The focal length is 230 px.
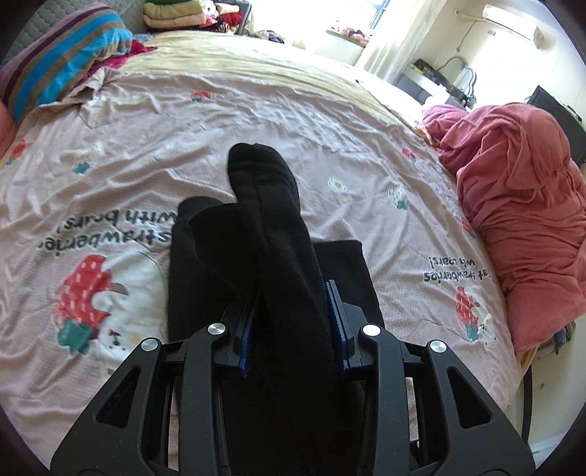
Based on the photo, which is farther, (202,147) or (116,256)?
(202,147)

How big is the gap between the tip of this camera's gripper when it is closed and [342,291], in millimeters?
132

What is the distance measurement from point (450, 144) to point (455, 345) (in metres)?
0.709

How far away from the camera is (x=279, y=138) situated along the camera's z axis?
0.404 m

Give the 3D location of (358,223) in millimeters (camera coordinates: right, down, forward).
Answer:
(103, -16, 344)

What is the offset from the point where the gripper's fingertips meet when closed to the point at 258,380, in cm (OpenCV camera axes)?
(-2.6, 7.6, 1.3)

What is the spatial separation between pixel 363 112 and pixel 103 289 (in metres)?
0.724

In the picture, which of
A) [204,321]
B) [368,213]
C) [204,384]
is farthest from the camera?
[368,213]

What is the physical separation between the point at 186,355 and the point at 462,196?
75.3 cm

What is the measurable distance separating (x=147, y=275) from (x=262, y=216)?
0.172m

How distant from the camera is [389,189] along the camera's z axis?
42.6 cm

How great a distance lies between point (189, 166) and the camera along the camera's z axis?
29.5 cm

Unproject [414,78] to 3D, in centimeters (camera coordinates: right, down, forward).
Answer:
(150.8, -192.8, 199.6)

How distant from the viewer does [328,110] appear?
53.3cm

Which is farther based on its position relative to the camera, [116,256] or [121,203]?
[121,203]

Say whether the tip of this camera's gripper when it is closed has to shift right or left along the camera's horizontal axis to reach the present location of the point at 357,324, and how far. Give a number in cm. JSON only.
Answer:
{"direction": "right", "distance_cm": 2.7}

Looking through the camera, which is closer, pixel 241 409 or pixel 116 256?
pixel 241 409

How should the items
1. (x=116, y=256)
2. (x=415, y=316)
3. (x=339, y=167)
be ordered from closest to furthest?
(x=116, y=256) → (x=415, y=316) → (x=339, y=167)

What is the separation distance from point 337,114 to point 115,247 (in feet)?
1.897

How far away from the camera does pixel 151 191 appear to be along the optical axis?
25.0 centimetres

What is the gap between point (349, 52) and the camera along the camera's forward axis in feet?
6.407

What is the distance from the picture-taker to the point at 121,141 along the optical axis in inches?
10.82

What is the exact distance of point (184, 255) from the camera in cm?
19.7

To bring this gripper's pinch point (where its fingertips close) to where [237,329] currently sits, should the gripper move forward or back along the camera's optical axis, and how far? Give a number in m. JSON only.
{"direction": "back", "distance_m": 0.052}

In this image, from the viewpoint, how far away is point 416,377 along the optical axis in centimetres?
6.2

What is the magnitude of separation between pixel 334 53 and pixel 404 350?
2.870 metres

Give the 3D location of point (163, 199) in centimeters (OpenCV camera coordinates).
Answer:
(-16.5, -4.4, 25.4)
